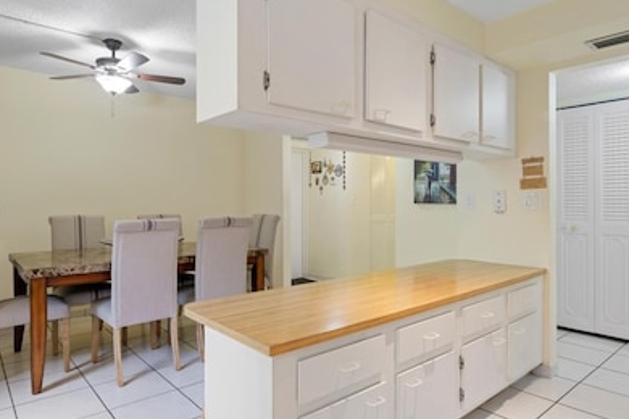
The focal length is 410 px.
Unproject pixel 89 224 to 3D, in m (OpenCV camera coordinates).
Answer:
(-2.15, 0.15, 3.87)

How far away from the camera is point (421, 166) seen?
3.38 m

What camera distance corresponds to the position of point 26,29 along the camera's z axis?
291 cm

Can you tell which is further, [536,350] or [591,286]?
[591,286]

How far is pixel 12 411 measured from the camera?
2.25 m

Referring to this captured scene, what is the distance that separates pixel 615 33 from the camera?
2.30 meters

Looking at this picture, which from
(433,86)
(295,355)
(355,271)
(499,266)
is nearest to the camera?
(295,355)

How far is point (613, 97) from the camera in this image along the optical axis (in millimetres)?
3511

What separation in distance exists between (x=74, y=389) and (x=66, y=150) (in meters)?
2.52

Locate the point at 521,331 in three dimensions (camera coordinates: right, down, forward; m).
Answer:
(1.22, 0.72, 2.47)

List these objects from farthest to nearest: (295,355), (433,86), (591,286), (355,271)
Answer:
(355,271)
(591,286)
(433,86)
(295,355)

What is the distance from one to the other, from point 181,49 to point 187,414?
107 inches

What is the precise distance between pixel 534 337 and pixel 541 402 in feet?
1.25

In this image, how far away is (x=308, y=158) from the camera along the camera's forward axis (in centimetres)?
637

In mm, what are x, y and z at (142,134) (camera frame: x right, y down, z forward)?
(-1938, -843, 4582)

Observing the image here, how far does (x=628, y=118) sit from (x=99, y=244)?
15.6 feet

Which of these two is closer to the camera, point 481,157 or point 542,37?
point 542,37

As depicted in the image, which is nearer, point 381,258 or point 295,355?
point 295,355

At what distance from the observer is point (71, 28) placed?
2.89 m

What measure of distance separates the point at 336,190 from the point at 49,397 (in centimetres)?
423

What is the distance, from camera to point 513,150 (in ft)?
9.45

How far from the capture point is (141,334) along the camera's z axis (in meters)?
3.74

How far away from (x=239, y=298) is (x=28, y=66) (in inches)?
136
